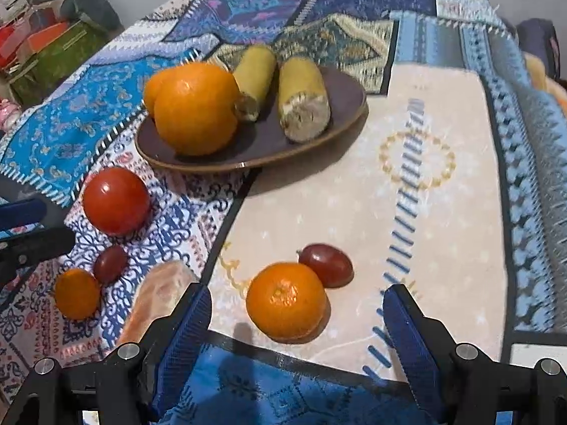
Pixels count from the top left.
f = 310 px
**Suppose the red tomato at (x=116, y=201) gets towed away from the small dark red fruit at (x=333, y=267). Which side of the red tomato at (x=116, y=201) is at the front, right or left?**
left

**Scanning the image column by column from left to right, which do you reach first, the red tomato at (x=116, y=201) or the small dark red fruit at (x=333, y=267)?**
the red tomato

